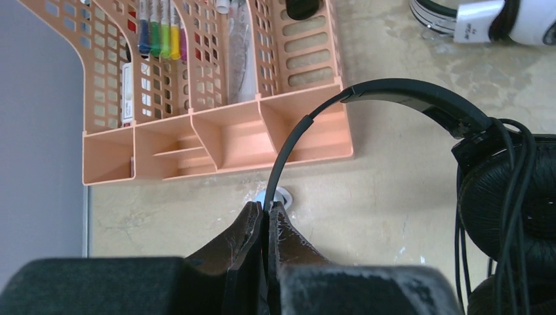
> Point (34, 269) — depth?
Roughly 3.3 cm
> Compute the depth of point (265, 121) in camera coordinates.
Roughly 29.0 cm
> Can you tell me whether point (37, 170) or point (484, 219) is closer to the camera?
Point (484, 219)
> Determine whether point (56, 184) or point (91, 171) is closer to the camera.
Point (91, 171)
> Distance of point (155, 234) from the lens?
Roughly 41.2 cm
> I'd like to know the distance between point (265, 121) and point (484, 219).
Roughly 20.5 cm
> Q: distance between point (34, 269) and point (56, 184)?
Roughly 55.9 cm
